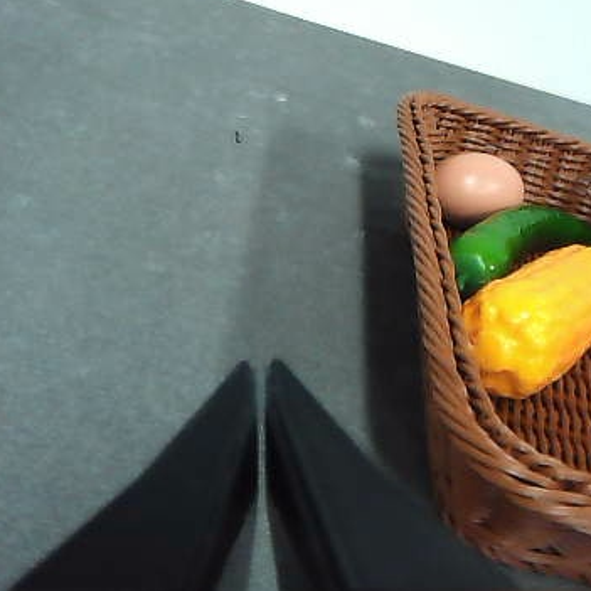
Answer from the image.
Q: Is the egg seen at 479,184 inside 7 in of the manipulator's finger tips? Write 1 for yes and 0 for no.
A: 0
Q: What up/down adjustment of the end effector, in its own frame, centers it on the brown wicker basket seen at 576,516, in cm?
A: For the arm to point straight at the brown wicker basket seen at 576,516, its up/down shift in gripper coordinates is 8.5 cm down.
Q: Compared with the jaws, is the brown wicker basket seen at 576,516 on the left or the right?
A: From the hand's current position, the brown wicker basket seen at 576,516 is to the right.
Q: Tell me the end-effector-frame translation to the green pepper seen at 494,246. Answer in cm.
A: The fingertips will meet the green pepper seen at 494,246 after a gripper-frame move of 11.2 cm right, 8.2 cm down and 23.6 cm forward.
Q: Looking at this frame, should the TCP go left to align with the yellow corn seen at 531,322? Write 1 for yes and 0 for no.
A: 0
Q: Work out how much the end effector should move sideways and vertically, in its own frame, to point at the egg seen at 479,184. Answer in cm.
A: To center the egg seen at 479,184 on the tool axis, the gripper moves 11.9 cm right and 7.0 cm down.
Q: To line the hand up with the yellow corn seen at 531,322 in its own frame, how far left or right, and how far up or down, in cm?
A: To center the yellow corn seen at 531,322 on the tool axis, the gripper moves 10.2 cm right and 7.7 cm down.
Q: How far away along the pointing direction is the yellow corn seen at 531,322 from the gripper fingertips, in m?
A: In the gripper's forward direction, the gap from the tips to the yellow corn seen at 531,322 measures 0.154 m.
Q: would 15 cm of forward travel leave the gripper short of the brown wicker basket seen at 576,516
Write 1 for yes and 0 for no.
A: 0
